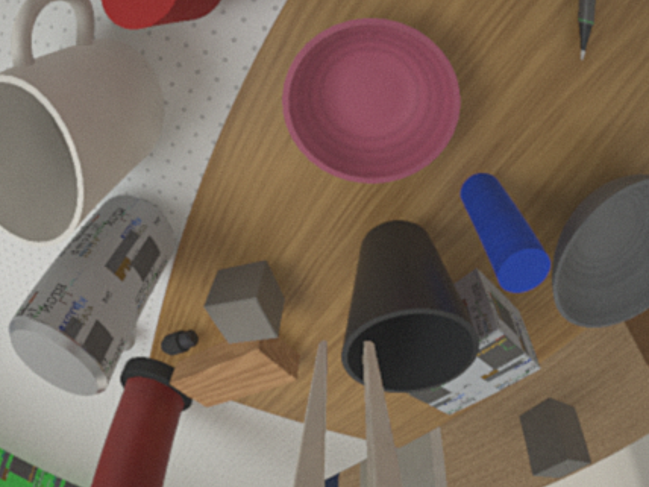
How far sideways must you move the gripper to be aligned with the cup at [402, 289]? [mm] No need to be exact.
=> right: 28 millimetres
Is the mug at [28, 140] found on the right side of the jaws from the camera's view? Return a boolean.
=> false
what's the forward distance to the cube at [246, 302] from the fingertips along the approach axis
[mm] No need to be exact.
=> 87 millimetres
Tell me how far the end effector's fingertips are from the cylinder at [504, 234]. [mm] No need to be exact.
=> 97 millimetres
